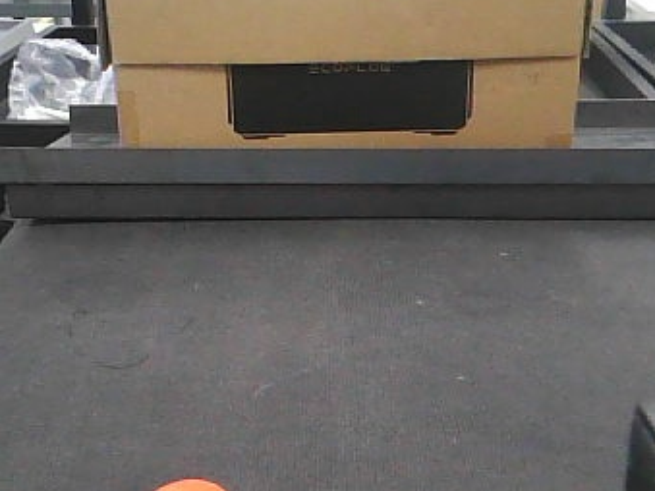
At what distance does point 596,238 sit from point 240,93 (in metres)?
0.37

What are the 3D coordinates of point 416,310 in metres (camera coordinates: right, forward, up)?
(0.073, 0.799, -0.053)

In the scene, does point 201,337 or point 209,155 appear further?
point 209,155

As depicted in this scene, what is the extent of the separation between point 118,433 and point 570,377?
32.2 centimetres

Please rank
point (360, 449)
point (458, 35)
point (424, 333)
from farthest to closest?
point (458, 35)
point (424, 333)
point (360, 449)

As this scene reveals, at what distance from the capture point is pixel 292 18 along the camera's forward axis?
894 mm

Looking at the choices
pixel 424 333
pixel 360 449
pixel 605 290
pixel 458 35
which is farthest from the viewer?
pixel 458 35

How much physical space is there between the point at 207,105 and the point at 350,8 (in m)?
0.17

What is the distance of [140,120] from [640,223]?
1.637 feet

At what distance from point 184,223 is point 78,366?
0.856 ft

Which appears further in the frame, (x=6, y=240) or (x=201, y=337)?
(x=6, y=240)

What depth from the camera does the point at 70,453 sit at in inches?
25.03

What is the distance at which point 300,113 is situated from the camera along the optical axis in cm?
93.8

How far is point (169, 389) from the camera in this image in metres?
0.70

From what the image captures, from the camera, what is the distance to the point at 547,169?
0.94m

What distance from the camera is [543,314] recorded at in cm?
79.2

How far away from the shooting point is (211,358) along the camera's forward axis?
0.73 m

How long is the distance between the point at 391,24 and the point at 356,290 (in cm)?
26.2

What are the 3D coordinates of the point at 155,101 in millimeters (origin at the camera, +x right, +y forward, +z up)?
(-168, 926, 141)

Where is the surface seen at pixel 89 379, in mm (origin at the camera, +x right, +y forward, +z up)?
(-176, 712, -99)

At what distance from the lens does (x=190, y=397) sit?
687mm

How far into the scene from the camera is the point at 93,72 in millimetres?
1435

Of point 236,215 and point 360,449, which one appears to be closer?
point 360,449
